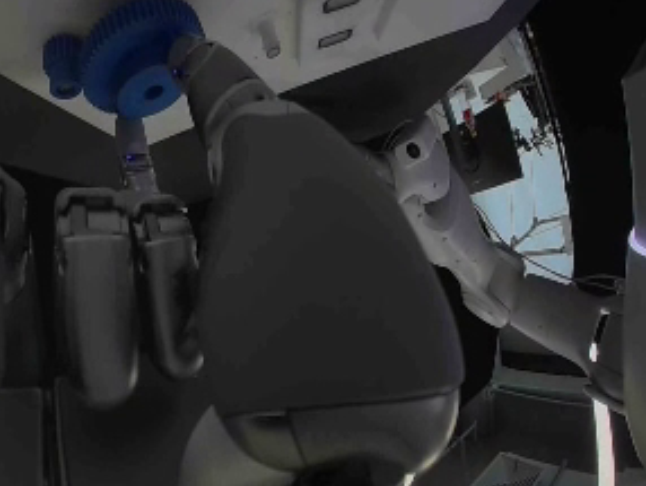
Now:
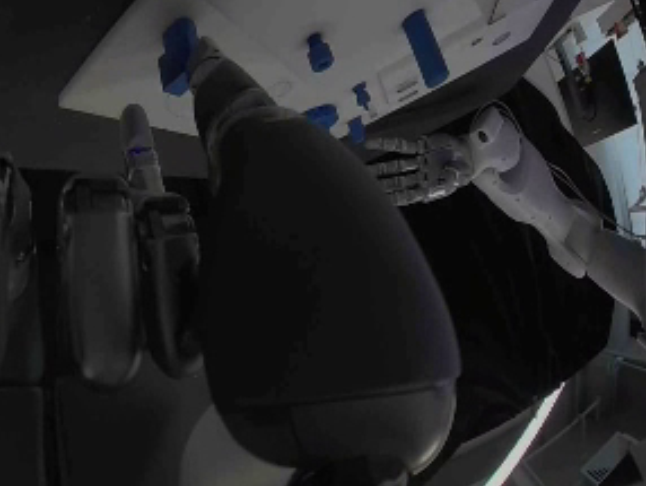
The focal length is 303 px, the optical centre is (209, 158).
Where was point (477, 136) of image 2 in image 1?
[405, 151]
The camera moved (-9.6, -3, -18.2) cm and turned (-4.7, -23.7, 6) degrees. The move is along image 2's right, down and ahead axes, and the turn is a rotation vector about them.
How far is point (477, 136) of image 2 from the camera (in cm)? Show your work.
Same point in image 1: (405, 151)
Lens distortion: too large to triangulate
Estimated depth ≈ 36.8 cm
